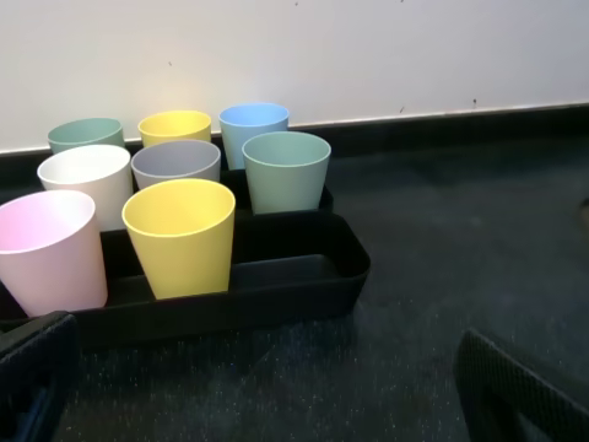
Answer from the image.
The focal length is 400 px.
<question>whats the distance to the green cup at x=286, y=155 from the gripper fingers</question>
<answer>about 11.7 in</answer>
<question>does the gripper need to shift left to line up with the yellow cup at x=177, y=214
Return a boolean.</question>
<answer>true</answer>
<question>Does the extended centerline of the gripper come within 2 in of the black tray at x=300, y=268? Return a boolean.</question>
<answer>false</answer>
<question>my fingertips and the pink cup at x=41, y=221: how far apart?</question>
<answer>about 9.7 in</answer>
